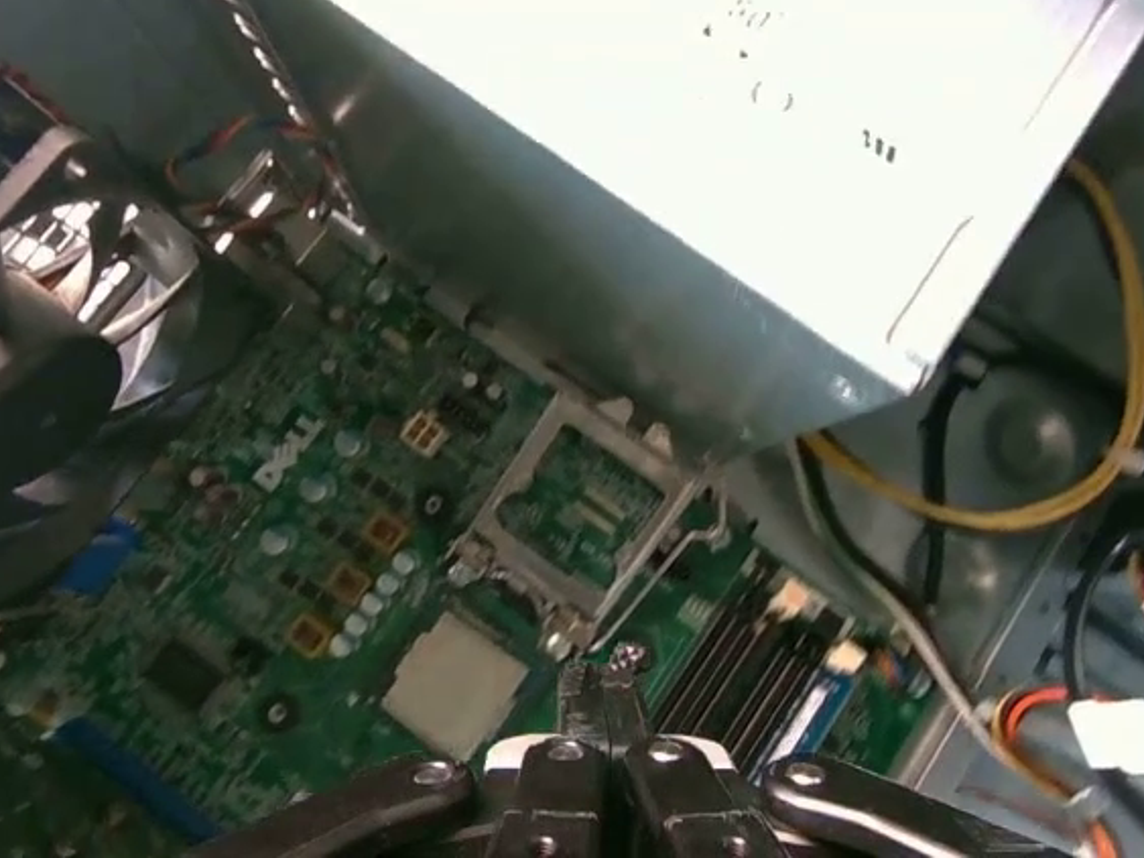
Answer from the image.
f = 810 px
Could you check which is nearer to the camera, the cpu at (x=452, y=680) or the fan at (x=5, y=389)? fan
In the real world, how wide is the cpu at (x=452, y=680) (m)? 0.035
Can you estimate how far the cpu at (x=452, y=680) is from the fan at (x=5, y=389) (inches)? 5.6
